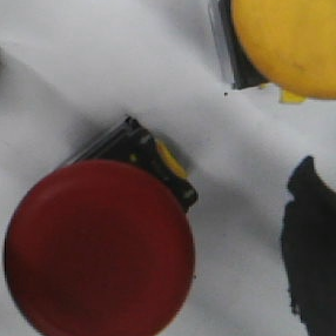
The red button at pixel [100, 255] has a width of 0.038m.
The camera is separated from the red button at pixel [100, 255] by 0.113m.
